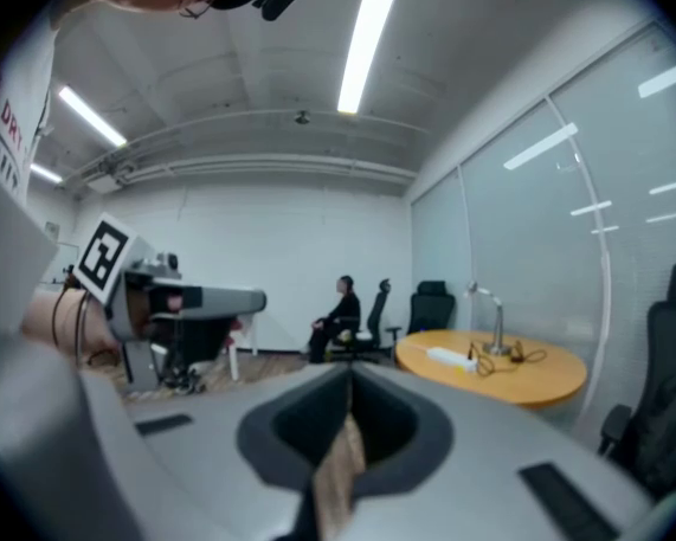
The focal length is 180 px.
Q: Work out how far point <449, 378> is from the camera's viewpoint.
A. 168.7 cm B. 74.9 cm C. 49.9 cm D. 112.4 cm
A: C
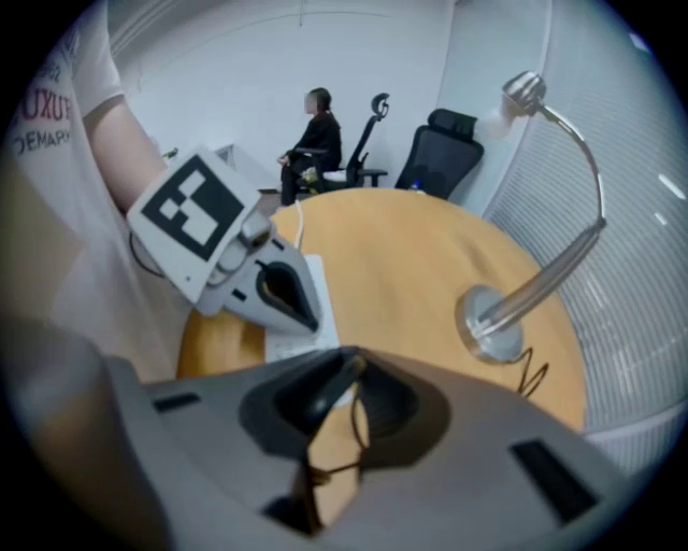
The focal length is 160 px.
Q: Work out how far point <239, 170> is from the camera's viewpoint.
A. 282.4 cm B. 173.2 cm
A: B
